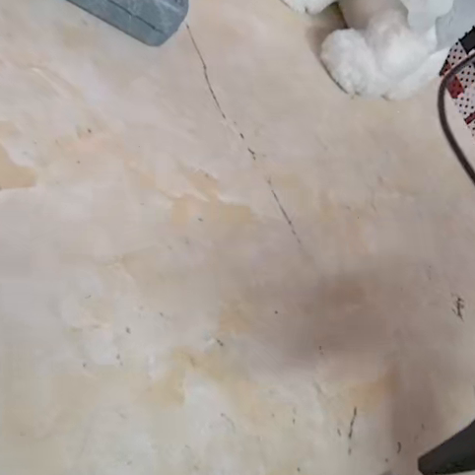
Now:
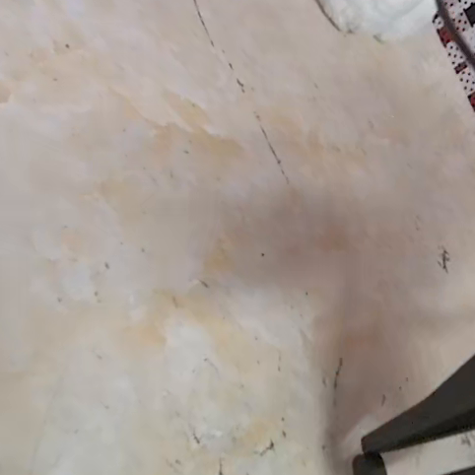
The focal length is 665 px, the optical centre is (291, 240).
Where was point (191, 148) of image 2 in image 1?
[205, 215]
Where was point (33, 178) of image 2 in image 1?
[60, 254]
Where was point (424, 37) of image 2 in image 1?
[429, 94]
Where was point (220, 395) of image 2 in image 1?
[236, 448]
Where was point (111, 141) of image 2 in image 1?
[130, 214]
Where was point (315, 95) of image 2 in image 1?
[325, 156]
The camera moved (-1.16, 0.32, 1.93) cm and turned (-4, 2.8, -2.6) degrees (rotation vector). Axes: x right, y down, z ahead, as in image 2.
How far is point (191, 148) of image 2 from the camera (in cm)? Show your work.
In image 1: (205, 215)
Lens distortion: small, but non-square pixels can throw off triangulation
Depth by eye ~ 31.3 cm
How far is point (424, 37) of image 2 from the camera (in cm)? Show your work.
In image 1: (429, 94)
Lens distortion: small, but non-square pixels can throw off triangulation
Depth by eye ~ 62.7 cm
